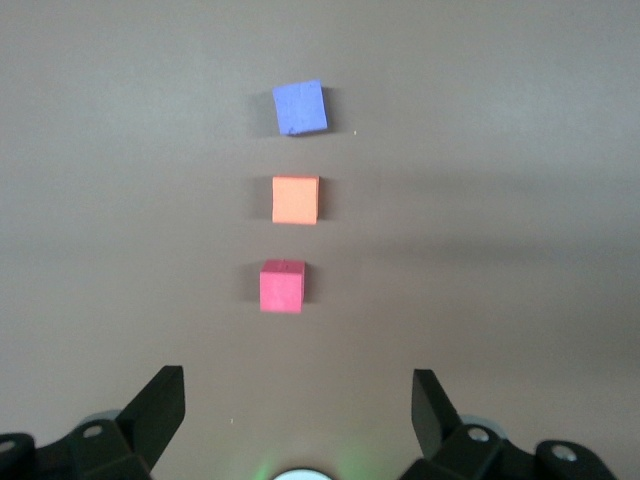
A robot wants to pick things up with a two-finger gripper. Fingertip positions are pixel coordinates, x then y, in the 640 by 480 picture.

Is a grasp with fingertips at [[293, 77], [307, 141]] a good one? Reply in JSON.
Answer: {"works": true}

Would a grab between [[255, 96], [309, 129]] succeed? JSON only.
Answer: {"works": false, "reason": "finger_hits_object"}

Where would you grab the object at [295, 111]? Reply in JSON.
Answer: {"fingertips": [[271, 115], [332, 104]]}

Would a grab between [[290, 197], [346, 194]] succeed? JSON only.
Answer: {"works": false, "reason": "finger_hits_object"}

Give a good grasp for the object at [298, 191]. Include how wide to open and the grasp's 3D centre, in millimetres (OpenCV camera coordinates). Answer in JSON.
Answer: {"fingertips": [[268, 197], [326, 198]], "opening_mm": 80, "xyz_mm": [-36, -65, 540]}

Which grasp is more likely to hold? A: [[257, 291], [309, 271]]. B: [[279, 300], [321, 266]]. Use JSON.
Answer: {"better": "A", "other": "finger_hits_object"}

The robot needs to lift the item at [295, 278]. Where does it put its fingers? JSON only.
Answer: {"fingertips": [[257, 283], [309, 285]]}

